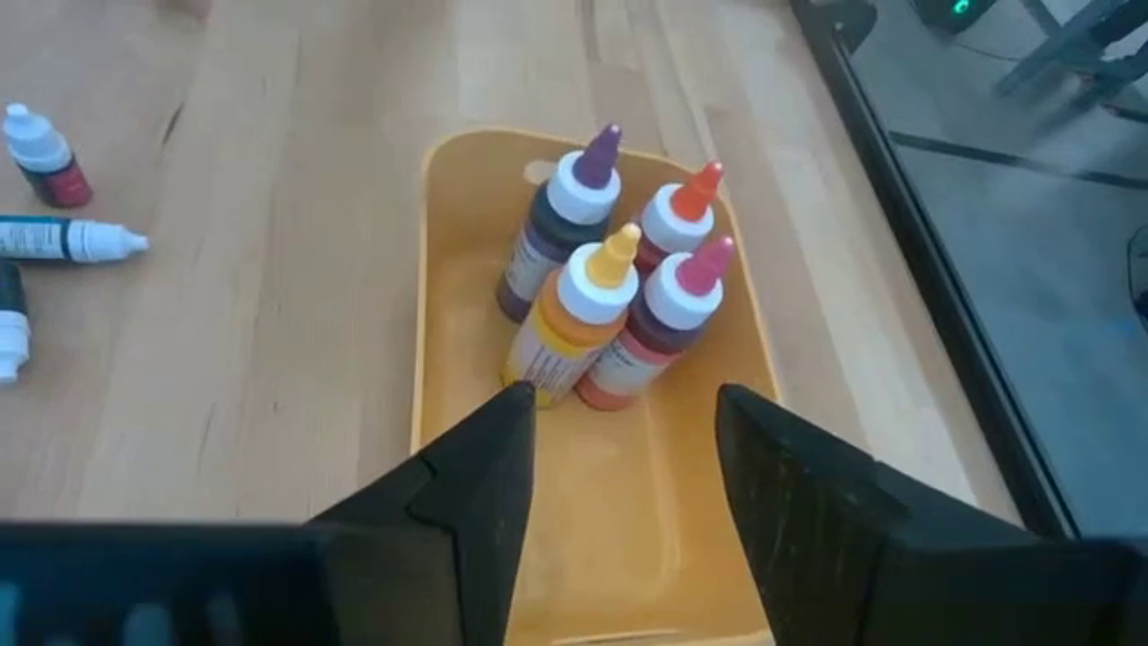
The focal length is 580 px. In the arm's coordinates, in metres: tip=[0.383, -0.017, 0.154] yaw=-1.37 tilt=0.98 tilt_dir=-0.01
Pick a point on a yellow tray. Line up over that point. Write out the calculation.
Yellow tray: pixel (632, 573)
Where the gripper would land: (480, 573)
Error right in the picture ~ 0.067 m
Error up in the picture ~ 0.005 m
Picture right, in the arm's axes = (cos(yaw), sin(yaw)) = (cos(-1.37), sin(-1.37)) = (0.199, -0.980)
Picture up, in the arm's axes = (-sin(yaw), cos(yaw)) = (0.980, 0.199)
Move = error right * picture right + error up * picture up = 0.067 * (0.199, -0.980) + 0.005 * (0.980, 0.199) = (0.018, -0.065) m
Target = tip + move = (0.383, -0.017) + (0.018, -0.065) = (0.401, -0.082) m
Length of the move = sqrt(0.018**2 + (-0.065)**2) = 0.067 m
Lined up already (within 0.02 m)? 0.067 >= 0.02, so no
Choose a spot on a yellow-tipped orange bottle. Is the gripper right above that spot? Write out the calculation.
Yellow-tipped orange bottle: pixel (576, 320)
Where the gripper would land: (480, 573)
Error right in the picture ~ 0.014 m
Error up in the picture ~ 0.075 m
Picture right, in the arm's axes = (cos(yaw), sin(yaw)) = (cos(-1.37), sin(-1.37)) = (0.199, -0.980)
Picture up, in the arm's axes = (-sin(yaw), cos(yaw)) = (0.980, 0.199)
Move = error right * picture right + error up * picture up = 0.014 * (0.199, -0.980) + 0.075 * (0.980, 0.199) = (0.076, 0.001) m
Target = tip + move = (0.383, -0.017) + (0.076, 0.001) = (0.459, -0.016) m
Length of the move = sqrt(0.076**2 + 0.001**2) = 0.076 m
Lined up (within 0.02 m)? 0.076 >= 0.02, so no
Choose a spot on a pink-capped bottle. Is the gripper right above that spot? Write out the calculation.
Pink-capped bottle: pixel (675, 305)
Where the gripper would land: (480, 573)
Error right in the picture ~ 0.050 m
Error up in the picture ~ 0.081 m
Picture right, in the arm's axes = (cos(yaw), sin(yaw)) = (cos(-1.37), sin(-1.37)) = (0.199, -0.980)
Picture up, in the arm's axes = (-sin(yaw), cos(yaw)) = (0.980, 0.199)
Move = error right * picture right + error up * picture up = 0.050 * (0.199, -0.980) + 0.081 * (0.980, 0.199) = (0.089, -0.033) m
Target = tip + move = (0.383, -0.017) + (0.089, -0.033) = (0.472, -0.050) m
Length of the move = sqrt(0.089**2 + (-0.033)**2) = 0.095 m
Lined up (within 0.02 m)? 0.095 >= 0.02, so no
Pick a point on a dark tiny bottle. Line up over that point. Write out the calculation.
Dark tiny bottle: pixel (42, 153)
Where the gripper would land: (480, 573)
Error right in the picture ~ -0.195 m
Error up in the picture ~ 0.136 m
Picture right, in the arm's axes = (cos(yaw), sin(yaw)) = (cos(-1.37), sin(-1.37)) = (0.199, -0.980)
Picture up, in the arm's axes = (-sin(yaw), cos(yaw)) = (0.980, 0.199)
Move = error right * picture right + error up * picture up = -0.195 * (0.199, -0.980) + 0.136 * (0.980, 0.199) = (0.094, 0.218) m
Target = tip + move = (0.383, -0.017) + (0.094, 0.218) = (0.477, 0.201) m
Length of the move = sqrt(0.094**2 + 0.218**2) = 0.237 m
Lined up already (within 0.02 m)? 0.237 >= 0.02, so no
